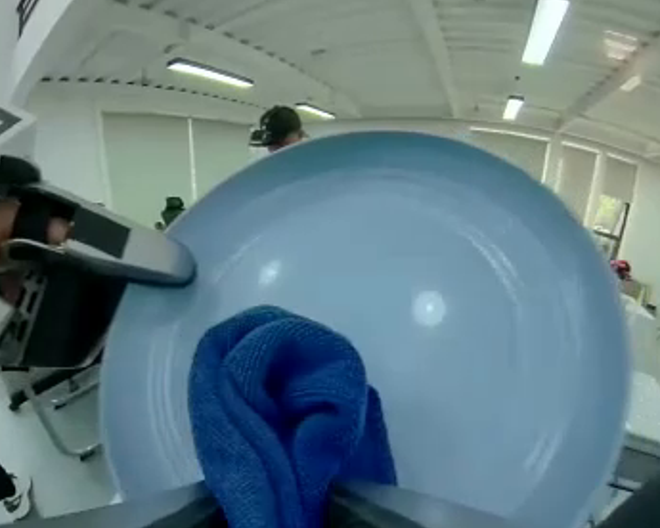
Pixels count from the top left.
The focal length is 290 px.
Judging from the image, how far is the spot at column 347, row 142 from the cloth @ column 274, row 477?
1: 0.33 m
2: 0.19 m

2

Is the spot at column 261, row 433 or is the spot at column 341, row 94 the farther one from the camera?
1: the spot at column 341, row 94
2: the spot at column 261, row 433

1

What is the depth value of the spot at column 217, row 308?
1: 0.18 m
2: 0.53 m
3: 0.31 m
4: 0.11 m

1

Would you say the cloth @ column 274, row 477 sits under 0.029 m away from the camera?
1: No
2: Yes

1

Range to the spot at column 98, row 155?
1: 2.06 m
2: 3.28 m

2

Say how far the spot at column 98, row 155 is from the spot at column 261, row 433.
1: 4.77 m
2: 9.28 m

1

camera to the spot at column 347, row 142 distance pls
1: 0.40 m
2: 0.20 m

2

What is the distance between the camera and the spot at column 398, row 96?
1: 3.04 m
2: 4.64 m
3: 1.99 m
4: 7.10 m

2

